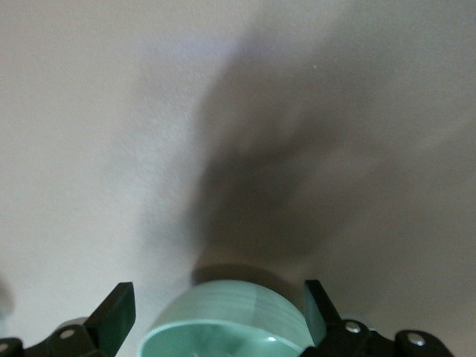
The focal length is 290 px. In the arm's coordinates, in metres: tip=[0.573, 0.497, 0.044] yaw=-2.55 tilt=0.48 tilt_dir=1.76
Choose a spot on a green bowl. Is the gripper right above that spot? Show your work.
Green bowl: pixel (222, 317)
Spot straight below the gripper: (235, 232)
Error right in the image ~ 0.002 m
Error up in the image ~ -0.016 m
Image right, in the arm's axes = (cos(yaw), sin(yaw)) = (cos(-2.55), sin(-2.55)) = (-0.830, -0.558)
Image up, in the arm's axes = (-sin(yaw), cos(yaw)) = (0.558, -0.830)
Move = error right * image right + error up * image up = 0.002 * (-0.830, -0.558) + (-0.016) * (0.558, -0.830) = (-0.011, 0.012) m
Goal = tip + move = (0.573, 0.497) + (-0.011, 0.012) = (0.562, 0.509) m
Length of the move = sqrt((-0.011)**2 + 0.012**2) = 0.016 m
Lined up (within 0.02 m)? 0.016 < 0.02, so yes
